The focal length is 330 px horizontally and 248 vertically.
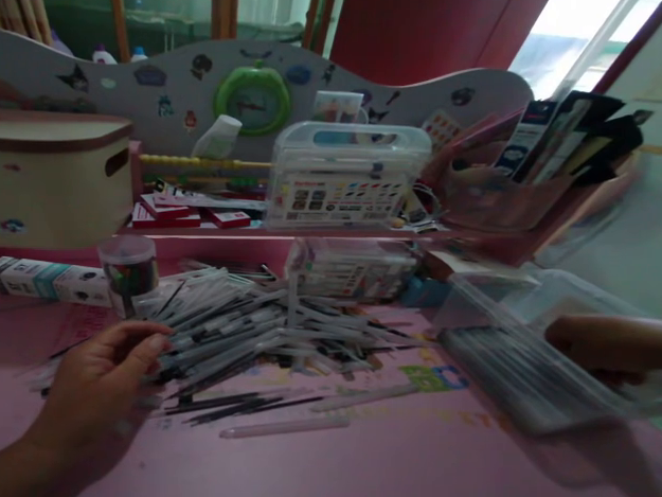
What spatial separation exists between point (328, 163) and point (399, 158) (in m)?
0.08

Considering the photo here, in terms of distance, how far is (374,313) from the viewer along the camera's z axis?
51.2 cm

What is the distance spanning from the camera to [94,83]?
0.32 metres

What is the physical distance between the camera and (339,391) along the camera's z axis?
367mm

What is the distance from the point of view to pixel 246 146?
421mm

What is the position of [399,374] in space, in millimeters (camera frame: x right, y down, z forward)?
(74, 195, 417)

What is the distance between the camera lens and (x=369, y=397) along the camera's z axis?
1.222 ft

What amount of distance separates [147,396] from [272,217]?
28.3 cm

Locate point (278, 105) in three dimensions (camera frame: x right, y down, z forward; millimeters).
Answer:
(-66, -230, 396)

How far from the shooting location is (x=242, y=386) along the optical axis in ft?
1.10

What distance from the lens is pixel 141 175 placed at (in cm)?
36.9

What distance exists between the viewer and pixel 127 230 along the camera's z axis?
0.33 metres

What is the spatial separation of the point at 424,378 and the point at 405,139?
35.6 cm

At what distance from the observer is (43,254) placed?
414 millimetres

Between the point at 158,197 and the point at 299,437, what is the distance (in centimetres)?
36.2

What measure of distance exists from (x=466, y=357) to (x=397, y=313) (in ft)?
0.34

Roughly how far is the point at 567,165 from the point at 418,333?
1.035 ft

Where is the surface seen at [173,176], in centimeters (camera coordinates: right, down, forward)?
(-20.3, -12.5, 39.1)
